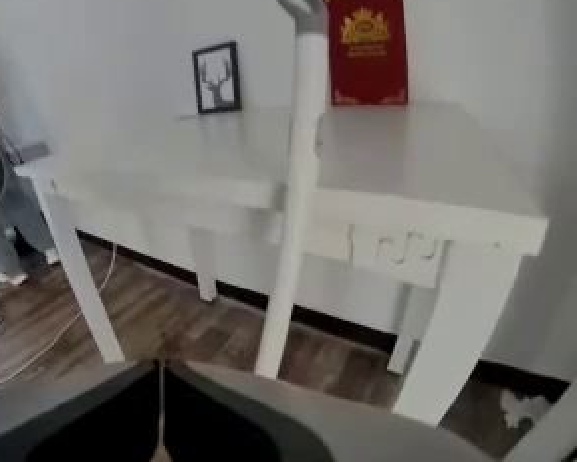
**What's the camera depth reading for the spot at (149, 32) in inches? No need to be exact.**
32

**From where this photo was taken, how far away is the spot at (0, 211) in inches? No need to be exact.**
41

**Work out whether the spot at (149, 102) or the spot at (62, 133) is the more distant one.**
spot at (62, 133)

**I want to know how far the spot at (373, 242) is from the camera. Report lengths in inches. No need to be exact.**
10

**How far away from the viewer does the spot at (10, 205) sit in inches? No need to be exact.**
42

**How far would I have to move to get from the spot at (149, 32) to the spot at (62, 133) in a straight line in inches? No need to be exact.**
34

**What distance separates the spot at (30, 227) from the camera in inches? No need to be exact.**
47

